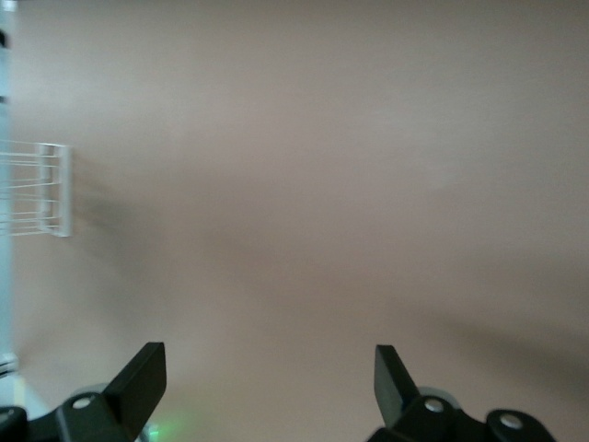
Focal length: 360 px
Is there a rack in this image?
=> yes
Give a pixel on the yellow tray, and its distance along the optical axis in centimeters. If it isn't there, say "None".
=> None
